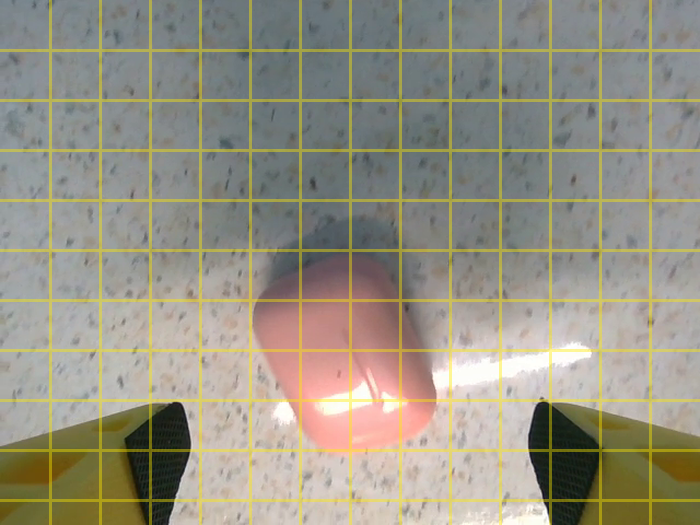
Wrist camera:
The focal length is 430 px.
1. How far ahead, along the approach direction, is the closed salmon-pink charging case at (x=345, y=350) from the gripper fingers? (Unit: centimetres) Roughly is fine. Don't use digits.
three centimetres
